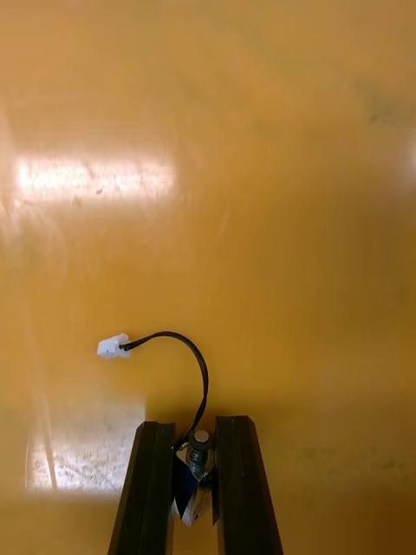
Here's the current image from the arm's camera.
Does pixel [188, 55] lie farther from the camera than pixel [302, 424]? No
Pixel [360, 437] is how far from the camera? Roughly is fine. ~104mm
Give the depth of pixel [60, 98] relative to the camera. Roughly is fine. ~84mm
